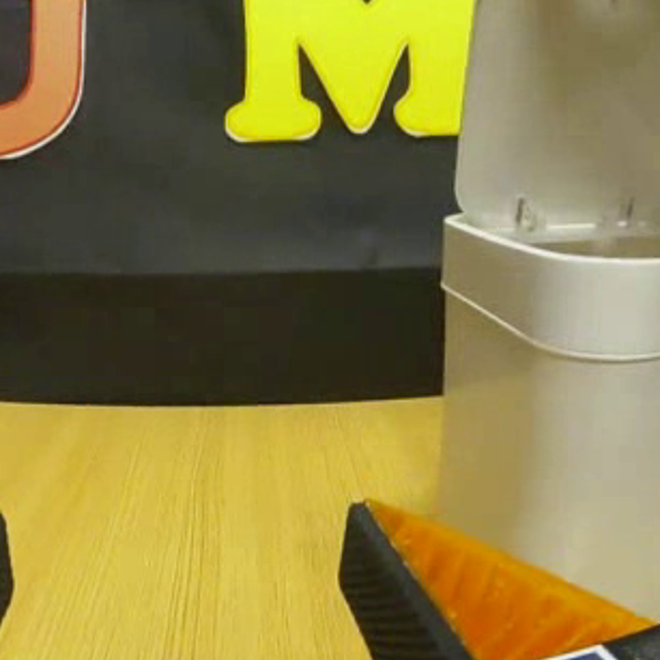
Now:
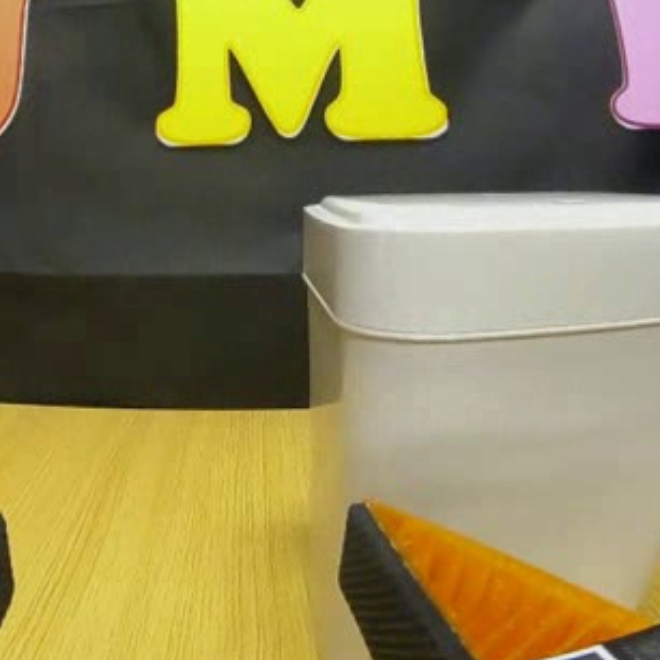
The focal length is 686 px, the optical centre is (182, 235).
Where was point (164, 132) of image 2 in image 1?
[234, 127]
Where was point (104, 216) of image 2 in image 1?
[175, 214]
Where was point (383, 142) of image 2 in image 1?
[451, 138]
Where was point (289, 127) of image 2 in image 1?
[359, 123]
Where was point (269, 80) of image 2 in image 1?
[339, 75]
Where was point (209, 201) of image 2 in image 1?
[281, 196]
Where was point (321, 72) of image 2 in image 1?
[390, 67]
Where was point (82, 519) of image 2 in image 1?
[195, 530]
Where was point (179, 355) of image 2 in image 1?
[254, 354]
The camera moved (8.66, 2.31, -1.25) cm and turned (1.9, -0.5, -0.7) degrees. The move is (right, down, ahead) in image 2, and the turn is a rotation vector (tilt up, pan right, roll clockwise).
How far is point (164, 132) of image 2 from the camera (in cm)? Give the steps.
Same point in image 1: (234, 127)
Lens distortion: too large to triangulate
Estimated depth ≈ 76.6 cm
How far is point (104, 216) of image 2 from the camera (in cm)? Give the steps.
Same point in image 1: (175, 214)
Lens distortion: small
With the camera's turn undone = (175, 214) rotated by (-1.9, 0.5, 0.7) degrees = (181, 237)
Disparity in x = 181 - 104 = 77 px
Pixels from centre = 181 - 182 = -1 px
Depth = (focal length × move right - pixels from centre × move ahead) / disparity = (686 × 8.66 - (-1) × (-1.25)) / 77 = (5940.76 - 1.25) / 77 = 5939.51 / 77 = 77.1 cm
